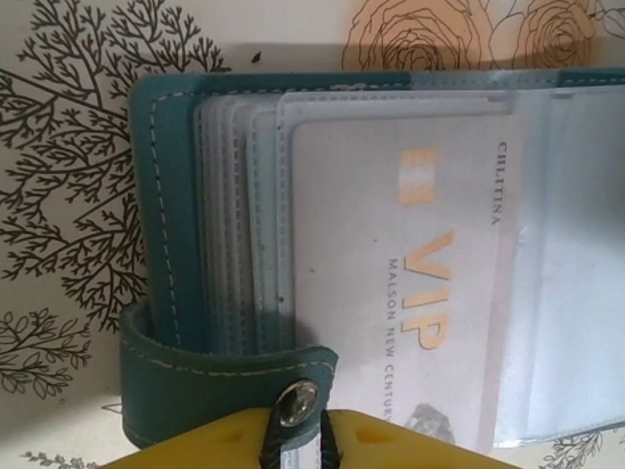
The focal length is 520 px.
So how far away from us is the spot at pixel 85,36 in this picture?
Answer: approximately 8.6 cm
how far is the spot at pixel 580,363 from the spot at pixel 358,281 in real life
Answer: approximately 7.8 cm
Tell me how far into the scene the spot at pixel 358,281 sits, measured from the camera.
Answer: approximately 10.4 cm
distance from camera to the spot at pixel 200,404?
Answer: approximately 8.8 cm
